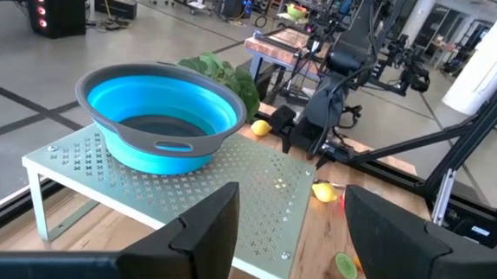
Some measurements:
**From the point of view of a person staring straight into this camera, is the blue bowl near (165, 113) toward their right or left?**
right

**Pushing the blue bowl near (165, 113) leftward: does that bring it nearer the image centre?**
no

